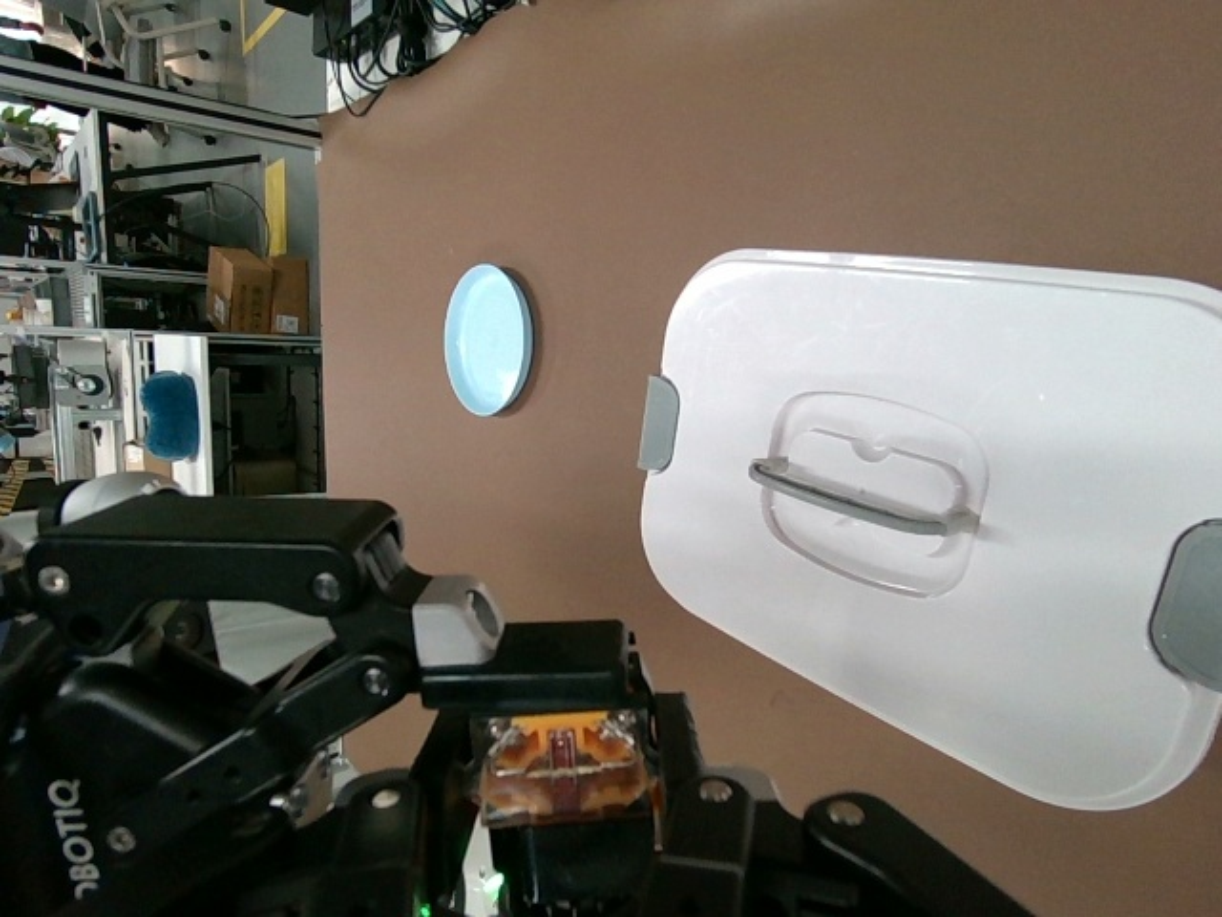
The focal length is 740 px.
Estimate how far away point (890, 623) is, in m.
0.394
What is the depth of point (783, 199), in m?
0.600
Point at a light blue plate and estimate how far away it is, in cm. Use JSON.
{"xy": [489, 333], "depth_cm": 93.3}
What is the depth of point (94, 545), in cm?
10.0
